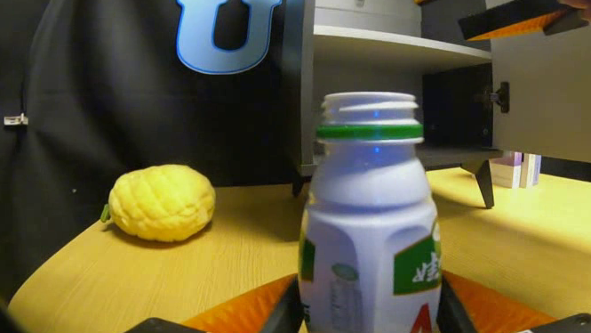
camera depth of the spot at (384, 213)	9 centimeters.
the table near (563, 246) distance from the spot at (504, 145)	24 centimeters.
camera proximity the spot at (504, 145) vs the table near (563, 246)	The table near (563, 246).
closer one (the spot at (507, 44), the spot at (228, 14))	The spot at (507, 44).
